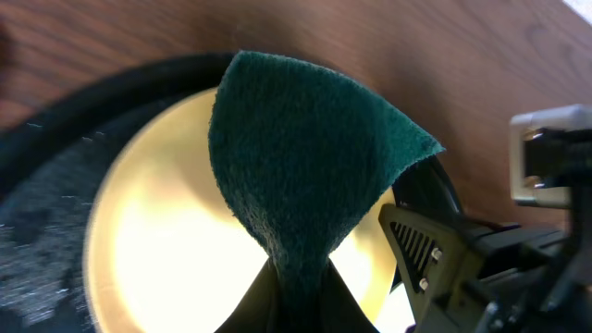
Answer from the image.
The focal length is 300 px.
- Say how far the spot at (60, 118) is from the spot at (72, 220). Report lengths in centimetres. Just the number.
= 5.1
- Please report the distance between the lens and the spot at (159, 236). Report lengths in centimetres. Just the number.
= 16.8
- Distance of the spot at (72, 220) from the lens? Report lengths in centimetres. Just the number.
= 15.2
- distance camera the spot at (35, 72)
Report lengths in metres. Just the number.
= 0.153
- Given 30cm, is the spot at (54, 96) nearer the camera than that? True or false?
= True
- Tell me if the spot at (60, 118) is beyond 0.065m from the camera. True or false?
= True
